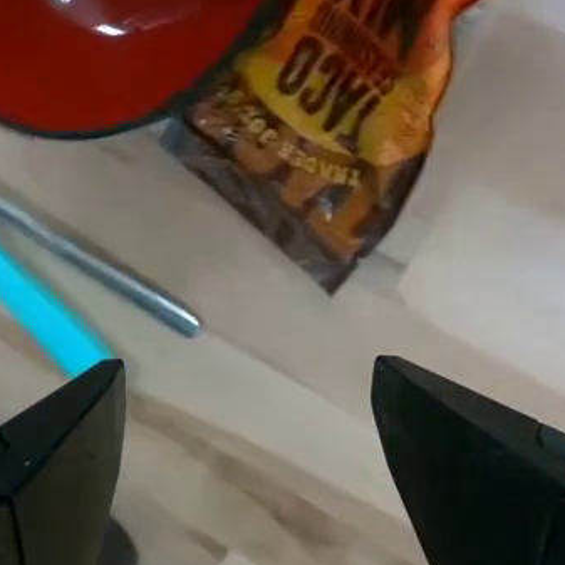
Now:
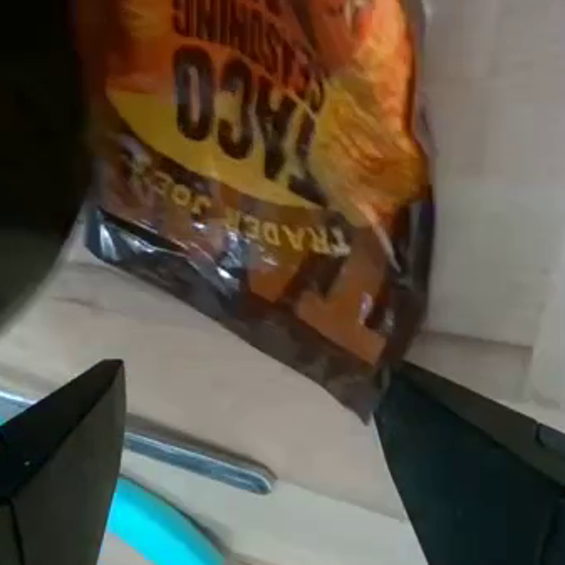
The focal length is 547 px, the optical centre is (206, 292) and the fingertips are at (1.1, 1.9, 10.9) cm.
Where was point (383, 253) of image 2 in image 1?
[378, 189]
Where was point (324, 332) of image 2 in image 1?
[322, 235]
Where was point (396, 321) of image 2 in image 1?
[371, 235]
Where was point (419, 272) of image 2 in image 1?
[396, 206]
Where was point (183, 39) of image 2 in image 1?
[311, 32]
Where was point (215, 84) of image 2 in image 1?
[315, 65]
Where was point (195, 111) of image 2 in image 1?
[292, 77]
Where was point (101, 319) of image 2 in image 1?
[126, 171]
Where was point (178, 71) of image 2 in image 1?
[298, 49]
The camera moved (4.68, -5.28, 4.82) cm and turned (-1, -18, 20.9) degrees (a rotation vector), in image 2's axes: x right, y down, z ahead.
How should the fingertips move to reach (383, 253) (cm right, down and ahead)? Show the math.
In image 1: (378, 189)
Lens distortion: small
With the camera's turn undone = (378, 189) rotated by (1, 18, -20.9) degrees = (530, 65)
Disparity in y = 65 - 253 = -188 px
Pixels from centre = 65 - 292 = -227 px
Depth = (focal length * move down - pixels from centre * move ahead) / disparity = (547 * (-5.28) - (-227) * 4.82) / (-188) = (-2888.16 - (-1094.14)) / (-188) = -1794.02 / (-188) = 9.5 cm
Right of the camera = (x - centre x) * depth / focal length = (383 - 206) * 9.5 / 547 = 3.1 cm
Down from the camera = (y - centre y) * depth / focal length = (253 - 292) * 9.5 / 547 = -0.7 cm
From the fingertips = (right, down, depth) - fingertips = (3.1, -0.7, 9.5) - (1.1, 1.9, 10.9) = (2.0, -2.6, -1.4) cm
Is that point where the fingertips would close? no
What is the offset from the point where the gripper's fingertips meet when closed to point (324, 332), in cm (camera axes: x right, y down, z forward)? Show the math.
In image 1: (322, 235)
Lens distortion: small
With the camera's turn undone = (322, 235) rotated by (1, 18, -20.9) degrees = (482, 142)
Disparity in y = 142 - 332 = -190 px
Pixels from centre = 142 - 292 = -150 px
Depth = (focal length * move down - pixels from centre * move ahead) / disparity = (547 * (-5.28) - (-150) * 4.82) / (-190) = (-2888.16 - (-723)) / (-190) = -2165.16 / (-190) = 11.4 cm
Right of the camera = (x - centre x) * depth / focal length = (324 - 206) * 11.4 / 547 = 2.5 cm
Down from the camera = (y - centre y) * depth / focal length = (332 - 292) * 11.4 / 547 = 0.8 cm
From the fingertips = (right, down, depth) - fingertips = (2.5, 0.8, 11.4) - (1.1, 1.9, 10.9) = (1.4, -1.1, 0.5) cm
Is that point where the fingertips would close? maybe
